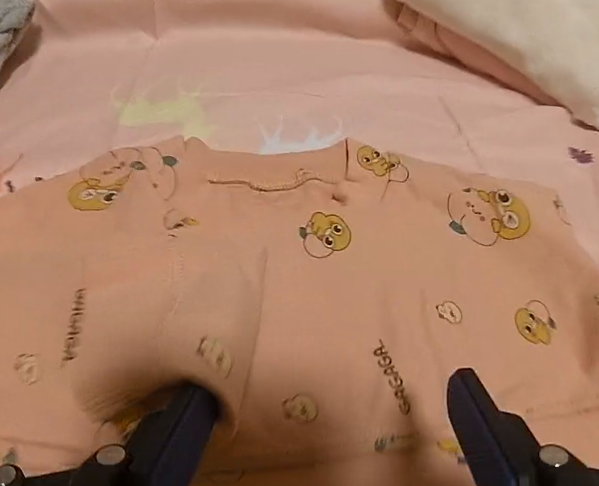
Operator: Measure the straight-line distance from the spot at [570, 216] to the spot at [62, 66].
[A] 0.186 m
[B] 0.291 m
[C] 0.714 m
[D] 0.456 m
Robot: [D] 0.456 m
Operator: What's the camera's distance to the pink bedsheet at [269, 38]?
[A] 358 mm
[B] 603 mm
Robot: [A] 358 mm
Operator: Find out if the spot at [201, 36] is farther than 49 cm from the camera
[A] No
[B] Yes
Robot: [A] No
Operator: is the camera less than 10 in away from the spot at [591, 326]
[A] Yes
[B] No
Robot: [A] Yes
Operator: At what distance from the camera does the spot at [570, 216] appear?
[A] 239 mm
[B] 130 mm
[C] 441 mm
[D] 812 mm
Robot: [A] 239 mm
